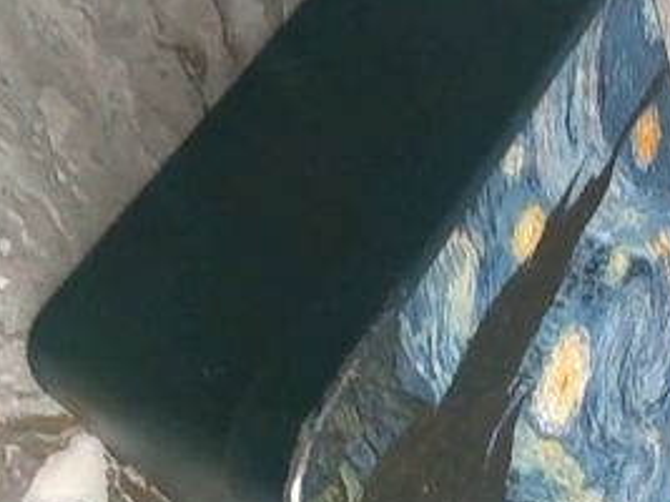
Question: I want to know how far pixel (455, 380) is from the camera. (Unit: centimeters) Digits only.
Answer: 17.1

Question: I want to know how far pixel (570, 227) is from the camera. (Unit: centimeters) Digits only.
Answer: 19.2

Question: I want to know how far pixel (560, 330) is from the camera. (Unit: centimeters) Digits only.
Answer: 19.7

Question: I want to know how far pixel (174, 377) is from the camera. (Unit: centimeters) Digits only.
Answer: 16.8

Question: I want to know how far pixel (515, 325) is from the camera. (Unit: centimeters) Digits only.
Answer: 18.3

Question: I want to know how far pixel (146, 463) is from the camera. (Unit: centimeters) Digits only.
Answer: 19.6

